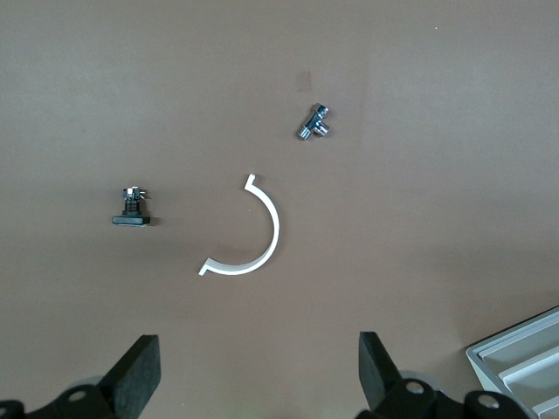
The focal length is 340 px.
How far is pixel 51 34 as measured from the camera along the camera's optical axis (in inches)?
20.23

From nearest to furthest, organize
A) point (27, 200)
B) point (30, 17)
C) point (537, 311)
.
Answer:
point (30, 17) < point (27, 200) < point (537, 311)

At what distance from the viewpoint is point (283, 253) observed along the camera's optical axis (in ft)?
1.94

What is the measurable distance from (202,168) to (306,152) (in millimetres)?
173

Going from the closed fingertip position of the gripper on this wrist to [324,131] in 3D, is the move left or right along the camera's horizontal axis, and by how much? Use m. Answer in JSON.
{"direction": "right", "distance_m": 0.077}

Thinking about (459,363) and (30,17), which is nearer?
(30,17)

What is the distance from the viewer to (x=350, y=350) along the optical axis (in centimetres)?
63.3

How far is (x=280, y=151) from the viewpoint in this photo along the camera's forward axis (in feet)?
1.81

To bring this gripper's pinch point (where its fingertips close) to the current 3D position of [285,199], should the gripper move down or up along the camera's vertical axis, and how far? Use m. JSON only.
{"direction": "up", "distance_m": 0.086}

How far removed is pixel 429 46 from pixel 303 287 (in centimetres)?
44.2

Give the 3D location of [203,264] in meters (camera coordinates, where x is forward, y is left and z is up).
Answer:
(0.596, 0.138, -0.089)

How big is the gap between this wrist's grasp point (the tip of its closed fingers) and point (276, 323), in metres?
0.48

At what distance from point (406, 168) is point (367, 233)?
126 millimetres

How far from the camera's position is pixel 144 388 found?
0.444ft

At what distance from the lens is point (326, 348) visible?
0.63m

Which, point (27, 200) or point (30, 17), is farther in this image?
point (27, 200)

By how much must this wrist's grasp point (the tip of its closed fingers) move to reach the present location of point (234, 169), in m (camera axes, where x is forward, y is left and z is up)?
(0.395, 0.068, 0.134)

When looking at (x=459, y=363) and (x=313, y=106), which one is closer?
(x=313, y=106)

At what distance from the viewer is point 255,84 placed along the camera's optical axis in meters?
0.53

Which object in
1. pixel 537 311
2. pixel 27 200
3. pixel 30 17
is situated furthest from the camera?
pixel 537 311

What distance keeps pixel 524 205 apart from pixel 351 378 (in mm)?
439

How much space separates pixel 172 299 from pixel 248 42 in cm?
45.4

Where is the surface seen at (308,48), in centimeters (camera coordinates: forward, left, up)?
(51.8, -4.1, 25.3)

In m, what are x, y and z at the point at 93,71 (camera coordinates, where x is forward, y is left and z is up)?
(0.525, 0.295, 0.223)

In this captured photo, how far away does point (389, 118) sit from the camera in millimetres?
541

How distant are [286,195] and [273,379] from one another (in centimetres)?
35.8

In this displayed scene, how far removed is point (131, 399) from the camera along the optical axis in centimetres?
12.4
